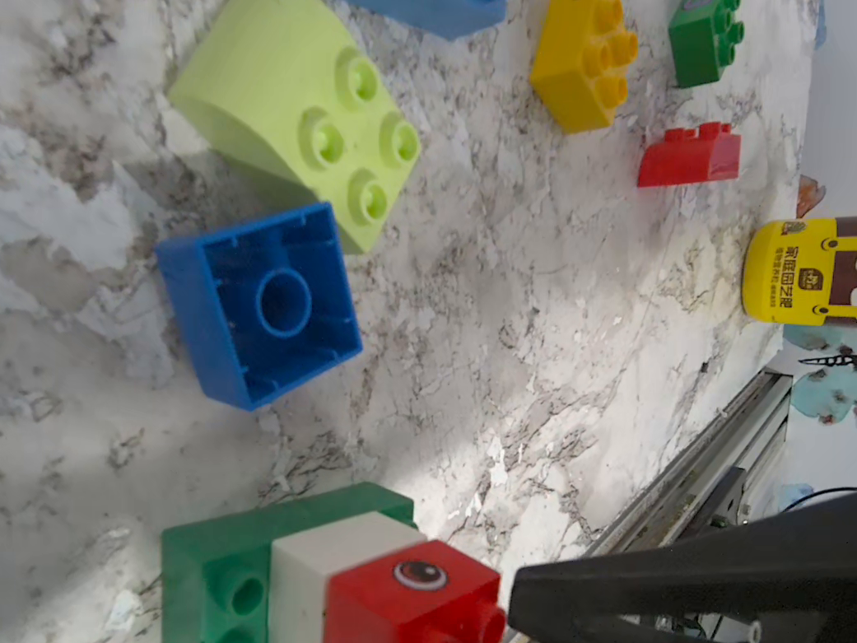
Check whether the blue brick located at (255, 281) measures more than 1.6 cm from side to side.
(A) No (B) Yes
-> (B)
